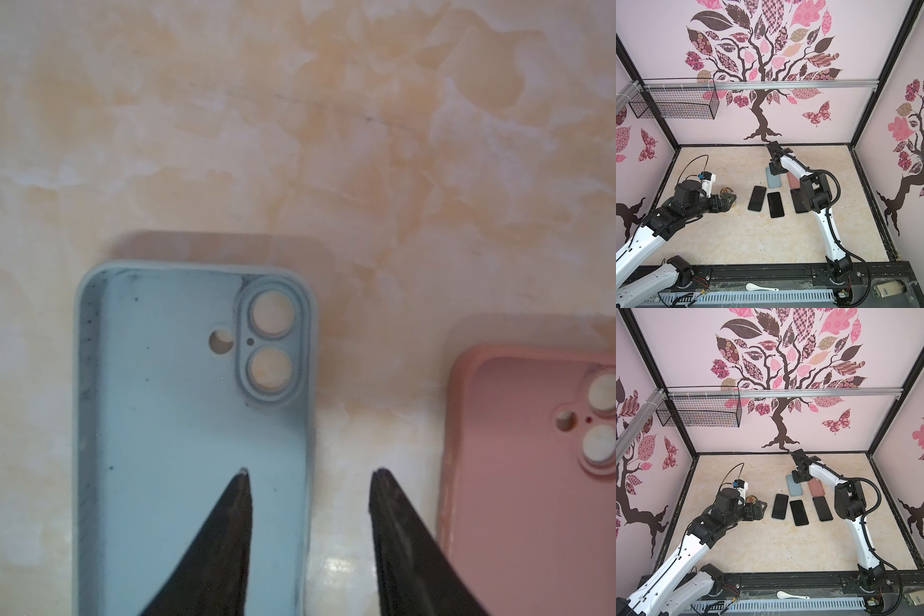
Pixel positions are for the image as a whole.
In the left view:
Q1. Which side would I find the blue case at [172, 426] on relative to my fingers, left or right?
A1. My answer: left.

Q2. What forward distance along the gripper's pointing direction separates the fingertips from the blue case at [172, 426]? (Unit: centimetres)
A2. Estimated 2.4 centimetres.

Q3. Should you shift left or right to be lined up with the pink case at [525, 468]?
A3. Going by the photo, right.

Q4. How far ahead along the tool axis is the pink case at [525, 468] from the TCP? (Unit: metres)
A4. Roughly 0.022 metres.

